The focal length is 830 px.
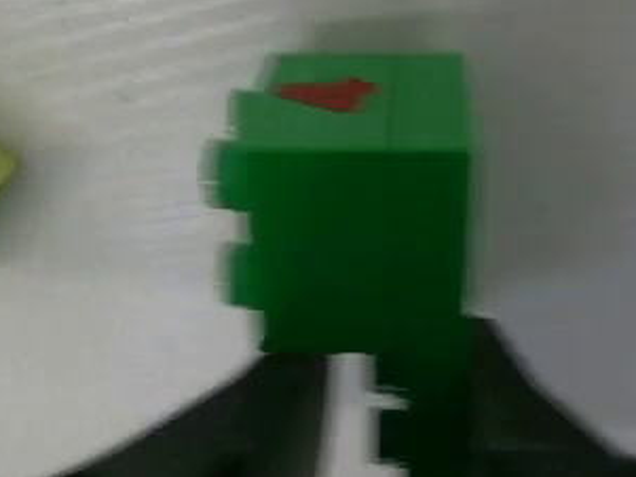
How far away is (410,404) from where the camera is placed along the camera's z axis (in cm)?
12.1

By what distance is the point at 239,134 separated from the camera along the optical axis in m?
0.11

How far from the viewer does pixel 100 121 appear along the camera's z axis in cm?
14.6

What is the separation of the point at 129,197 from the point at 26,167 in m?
0.02

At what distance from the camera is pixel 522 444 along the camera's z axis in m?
0.09

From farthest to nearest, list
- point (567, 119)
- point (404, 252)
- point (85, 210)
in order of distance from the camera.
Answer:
point (85, 210), point (567, 119), point (404, 252)

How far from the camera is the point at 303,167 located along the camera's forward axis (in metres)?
0.10

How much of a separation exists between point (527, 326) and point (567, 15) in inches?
2.37

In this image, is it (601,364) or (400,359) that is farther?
(601,364)

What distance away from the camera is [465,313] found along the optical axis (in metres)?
0.11

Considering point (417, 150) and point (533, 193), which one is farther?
point (533, 193)

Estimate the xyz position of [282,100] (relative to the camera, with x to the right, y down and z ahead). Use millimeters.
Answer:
(-5, -19, 114)

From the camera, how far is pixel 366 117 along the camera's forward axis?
0.358ft

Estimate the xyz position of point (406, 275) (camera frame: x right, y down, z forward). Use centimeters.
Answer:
(1.2, 0.5, 11.0)

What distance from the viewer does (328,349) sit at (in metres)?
0.12

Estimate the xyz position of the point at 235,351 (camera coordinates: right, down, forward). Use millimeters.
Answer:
(-16, 23, 169)

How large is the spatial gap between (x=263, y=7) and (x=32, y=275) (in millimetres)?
72

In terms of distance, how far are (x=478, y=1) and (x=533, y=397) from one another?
62mm

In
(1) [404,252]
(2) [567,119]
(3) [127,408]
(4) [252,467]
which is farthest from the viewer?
(3) [127,408]

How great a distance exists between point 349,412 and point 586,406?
0.161 ft

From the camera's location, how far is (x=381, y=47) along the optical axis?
0.13 m

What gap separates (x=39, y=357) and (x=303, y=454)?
0.265ft

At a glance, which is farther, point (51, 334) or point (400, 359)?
point (51, 334)
